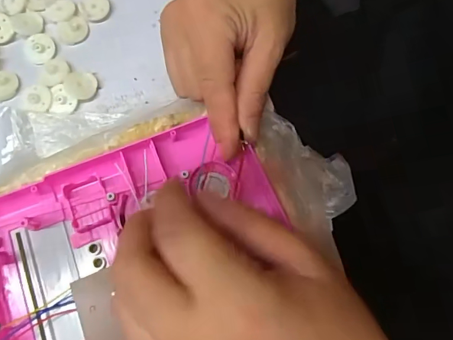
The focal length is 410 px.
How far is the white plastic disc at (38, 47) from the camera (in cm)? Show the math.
Endpoints: (23, 49), (56, 49)
Actual span ≈ 2.5 cm
Span in the image = 56 - 23 = 33 px
Distance = focal length · actual span / span in the image = 410 · 2.5 / 33 = 31.1 cm
